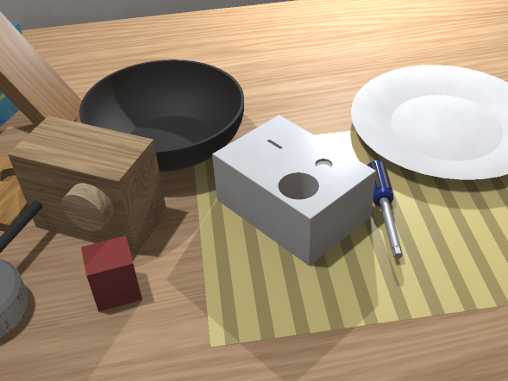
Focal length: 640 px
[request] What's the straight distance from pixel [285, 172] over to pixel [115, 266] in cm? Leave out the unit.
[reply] 19
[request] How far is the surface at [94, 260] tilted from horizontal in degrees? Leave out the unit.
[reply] 0
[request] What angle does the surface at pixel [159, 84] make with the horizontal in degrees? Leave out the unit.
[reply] 59
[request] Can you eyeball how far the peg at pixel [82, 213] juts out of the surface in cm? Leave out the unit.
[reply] 2
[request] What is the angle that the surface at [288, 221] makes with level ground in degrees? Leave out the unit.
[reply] 90
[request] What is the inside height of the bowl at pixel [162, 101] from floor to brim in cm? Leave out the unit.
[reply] 6
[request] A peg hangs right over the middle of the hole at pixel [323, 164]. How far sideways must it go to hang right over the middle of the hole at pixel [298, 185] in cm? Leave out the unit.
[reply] 4
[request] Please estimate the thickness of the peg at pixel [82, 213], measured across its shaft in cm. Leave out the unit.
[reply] 5
